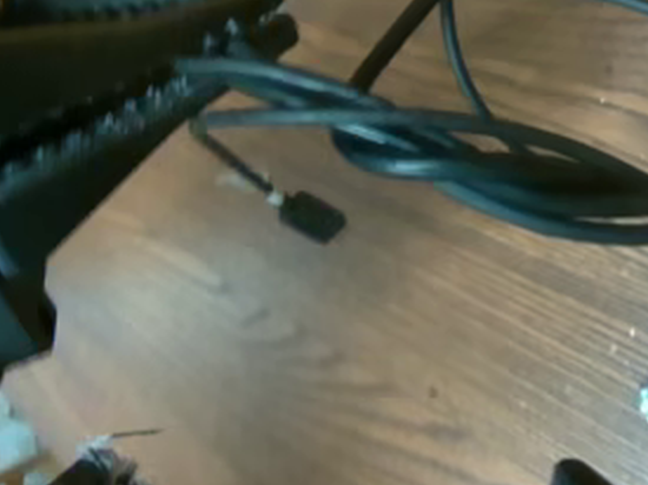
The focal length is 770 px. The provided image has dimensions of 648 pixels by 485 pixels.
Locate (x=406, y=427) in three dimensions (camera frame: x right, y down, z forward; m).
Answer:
(0.041, 0.091, 0.379)

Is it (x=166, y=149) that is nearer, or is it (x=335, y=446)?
(x=335, y=446)

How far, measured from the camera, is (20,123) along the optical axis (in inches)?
5.63

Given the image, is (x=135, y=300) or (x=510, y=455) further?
(x=135, y=300)

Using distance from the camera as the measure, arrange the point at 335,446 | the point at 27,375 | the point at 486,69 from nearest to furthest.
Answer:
the point at 486,69, the point at 335,446, the point at 27,375

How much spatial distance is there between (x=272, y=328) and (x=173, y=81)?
0.303m

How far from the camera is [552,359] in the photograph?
312mm

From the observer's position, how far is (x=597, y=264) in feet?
0.961

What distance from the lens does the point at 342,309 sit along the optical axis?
401 millimetres

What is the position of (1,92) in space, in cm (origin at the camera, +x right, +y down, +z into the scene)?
(-5.8, -2.7, 14.0)

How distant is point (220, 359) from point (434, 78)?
240mm

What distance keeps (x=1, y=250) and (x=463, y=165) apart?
0.296 ft

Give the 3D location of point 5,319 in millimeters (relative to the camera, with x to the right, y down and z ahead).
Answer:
(-65, 16, 159)

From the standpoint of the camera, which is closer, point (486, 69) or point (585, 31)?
point (585, 31)

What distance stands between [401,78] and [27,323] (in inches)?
9.18

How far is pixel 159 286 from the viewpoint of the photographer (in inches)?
21.04

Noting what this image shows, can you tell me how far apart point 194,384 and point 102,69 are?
1.290 ft

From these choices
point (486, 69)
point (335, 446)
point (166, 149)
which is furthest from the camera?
point (166, 149)

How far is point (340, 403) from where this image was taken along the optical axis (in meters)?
0.412

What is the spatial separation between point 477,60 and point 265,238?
0.173 metres

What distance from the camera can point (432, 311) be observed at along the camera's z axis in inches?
14.03

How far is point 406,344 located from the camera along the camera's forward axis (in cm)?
37.2

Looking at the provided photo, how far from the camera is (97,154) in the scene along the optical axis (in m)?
0.152
